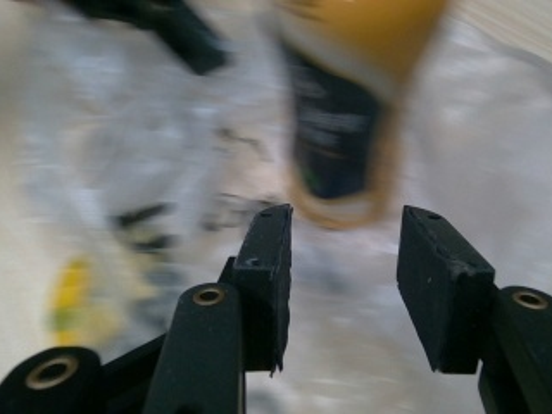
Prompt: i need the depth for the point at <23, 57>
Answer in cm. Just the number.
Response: 29.1

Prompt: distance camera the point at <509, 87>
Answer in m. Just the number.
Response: 0.237

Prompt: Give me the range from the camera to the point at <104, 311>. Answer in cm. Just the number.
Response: 19.3

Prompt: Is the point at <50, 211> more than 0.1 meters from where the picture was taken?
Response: Yes

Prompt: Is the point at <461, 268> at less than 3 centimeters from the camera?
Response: No

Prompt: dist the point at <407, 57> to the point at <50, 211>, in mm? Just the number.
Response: 209

